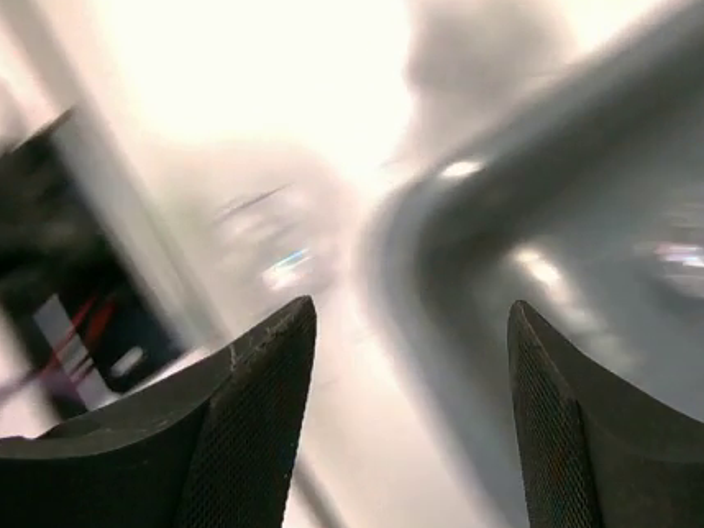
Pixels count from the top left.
Which object lies further away from the lens, point 596,451 or point 156,28? point 156,28
Determine whether point 256,525 is positioned farther from the camera than point 33,397. Reply YES or NO. NO
distance from camera to point 353,404? Use centimetres. Round it. 44 cm
Give the depth of point 694,323 relative to the camera. Use centimetres. Round it. 39 cm
What depth would a depth sensor at the camera report for point 609,33? Use centimetres. Round it. 41 cm
